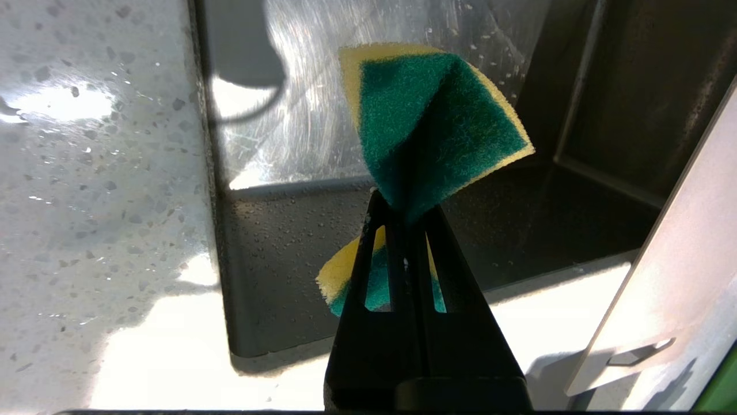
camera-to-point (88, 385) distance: 16.1 cm.
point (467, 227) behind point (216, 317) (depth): 18.8 cm.
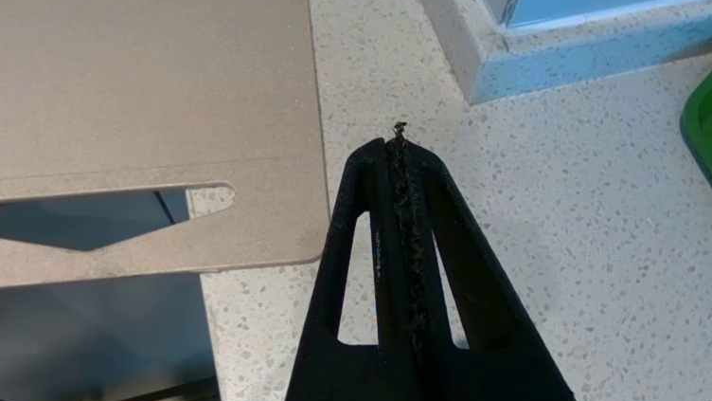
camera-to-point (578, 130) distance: 36.4 cm.
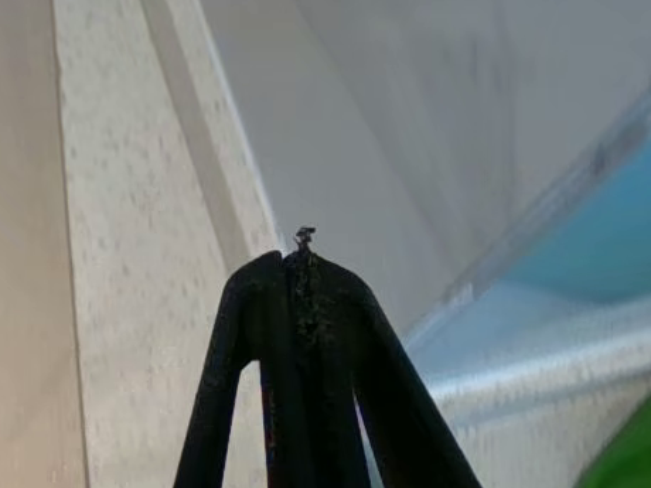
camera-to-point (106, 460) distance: 37.6 cm.
